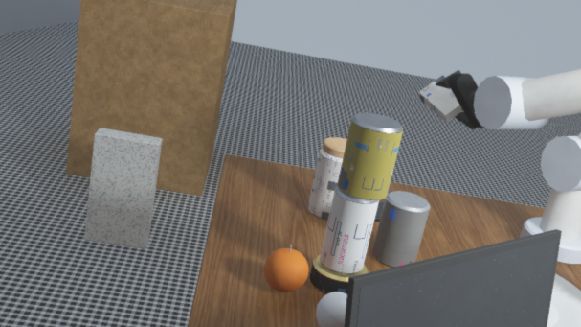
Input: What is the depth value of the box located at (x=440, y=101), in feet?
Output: 5.6 feet.
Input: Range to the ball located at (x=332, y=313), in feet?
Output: 3.3 feet.
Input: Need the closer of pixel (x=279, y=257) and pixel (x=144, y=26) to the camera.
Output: Pixel (x=279, y=257).
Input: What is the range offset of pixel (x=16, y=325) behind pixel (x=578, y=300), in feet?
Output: 2.6 feet.
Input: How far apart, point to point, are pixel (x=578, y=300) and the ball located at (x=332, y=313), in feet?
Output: 1.5 feet.
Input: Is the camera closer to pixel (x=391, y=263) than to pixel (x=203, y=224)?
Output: Yes.
